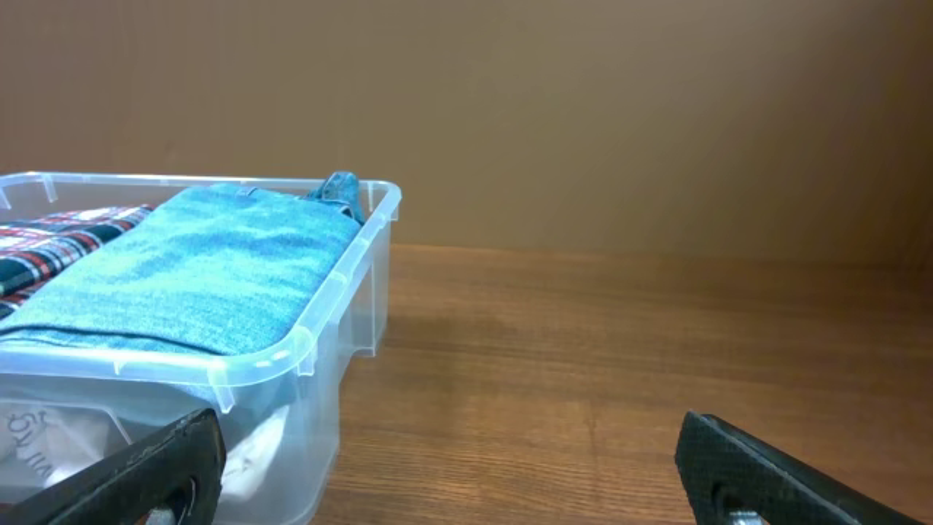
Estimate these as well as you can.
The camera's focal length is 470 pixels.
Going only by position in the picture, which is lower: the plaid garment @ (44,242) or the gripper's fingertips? the gripper's fingertips
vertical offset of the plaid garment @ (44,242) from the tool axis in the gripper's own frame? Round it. down: 6 centimetres
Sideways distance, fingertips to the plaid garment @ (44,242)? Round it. left: 31 centimetres
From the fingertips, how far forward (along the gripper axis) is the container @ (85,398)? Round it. 10 centimetres
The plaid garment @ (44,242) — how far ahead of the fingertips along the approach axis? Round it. 25 centimetres
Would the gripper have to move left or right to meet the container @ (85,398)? left
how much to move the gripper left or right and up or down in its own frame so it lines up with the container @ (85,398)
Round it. left: 18 centimetres / down: 8 centimetres
